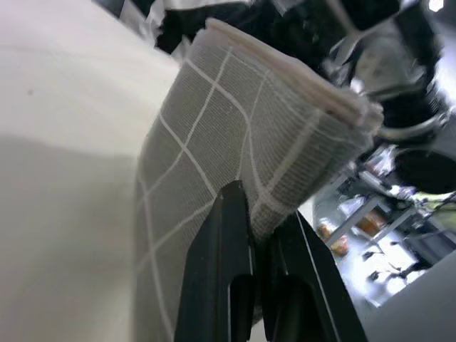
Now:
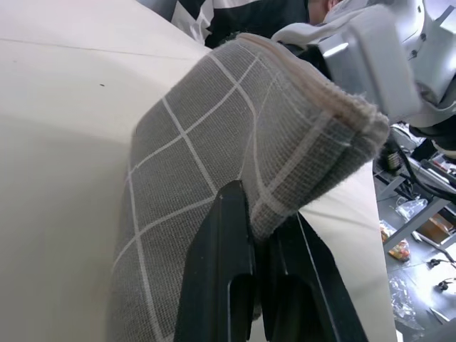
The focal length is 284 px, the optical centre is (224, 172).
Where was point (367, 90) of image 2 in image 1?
hidden
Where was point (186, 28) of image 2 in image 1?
[135, 25]
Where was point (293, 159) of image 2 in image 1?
moved
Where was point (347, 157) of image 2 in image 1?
on the gripper
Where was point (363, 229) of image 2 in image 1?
hidden
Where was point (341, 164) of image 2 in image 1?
on the gripper
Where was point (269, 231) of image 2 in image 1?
on the gripper
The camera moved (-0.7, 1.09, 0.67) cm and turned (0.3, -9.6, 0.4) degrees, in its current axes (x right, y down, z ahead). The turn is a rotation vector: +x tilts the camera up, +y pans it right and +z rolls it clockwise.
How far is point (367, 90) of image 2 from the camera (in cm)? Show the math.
In image 1: hidden, so can't triangulate
Estimated depth: about 11.9 cm
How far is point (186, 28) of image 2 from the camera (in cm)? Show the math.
In image 1: (135, 25)
Lens distortion: small
Corrected for the turn = (135, 25) rotated by (-0.3, 9.6, -0.4) degrees = (184, 33)
Shift in y = 33 - 28 = 5 px, too small to triangulate
Estimated depth: about 74.2 cm
